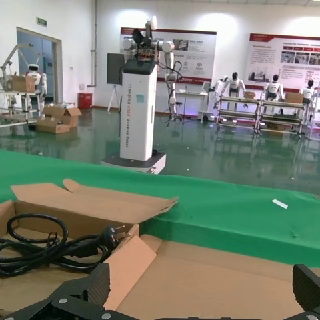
Of the spot at <292, 153> and the tall white robot stand at <138, 100>, the more distant from the viewpoint is the spot at <292, 153>.
The distance separating the spot at <223, 275> and the tall white robot stand at <138, 100> is roughly 2.29 m.
The spot at <216, 143> appears at a camera distance of 4.70 m.
Looking through the camera, the spot at <72, 100> is about 6.79 m away.
